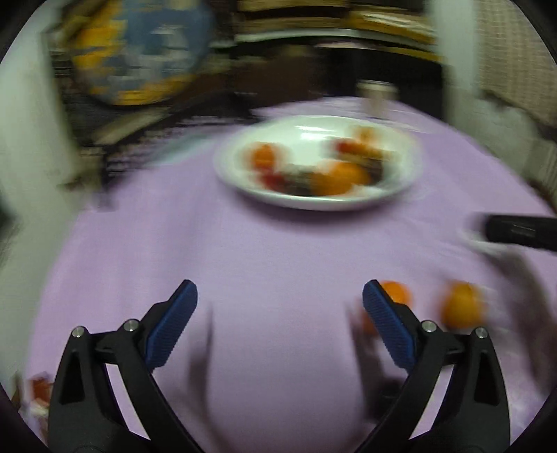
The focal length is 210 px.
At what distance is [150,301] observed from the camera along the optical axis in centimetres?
16.0

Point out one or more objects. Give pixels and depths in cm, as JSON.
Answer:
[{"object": "plate", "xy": [313, 202], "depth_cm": 18.3}]

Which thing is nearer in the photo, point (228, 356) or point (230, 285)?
point (228, 356)

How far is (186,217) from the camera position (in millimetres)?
241

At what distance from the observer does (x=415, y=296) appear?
5.38 inches

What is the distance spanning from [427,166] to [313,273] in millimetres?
251

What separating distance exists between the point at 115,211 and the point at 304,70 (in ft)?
3.548

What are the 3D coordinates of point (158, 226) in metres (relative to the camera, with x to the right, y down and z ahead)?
(-0.149, 0.006, 0.236)

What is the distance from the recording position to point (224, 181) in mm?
288

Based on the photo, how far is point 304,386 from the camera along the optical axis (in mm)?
106

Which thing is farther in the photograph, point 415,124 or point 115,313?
point 415,124

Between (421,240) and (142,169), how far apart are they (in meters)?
0.499

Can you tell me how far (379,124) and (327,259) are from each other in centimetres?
37.1

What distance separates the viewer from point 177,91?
34.0 cm

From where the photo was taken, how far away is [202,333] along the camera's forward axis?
139 mm

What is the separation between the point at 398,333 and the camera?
2.71 inches

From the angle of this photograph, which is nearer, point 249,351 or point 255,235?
point 249,351

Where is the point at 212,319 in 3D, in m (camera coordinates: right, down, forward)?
(-0.051, 0.076, 0.147)
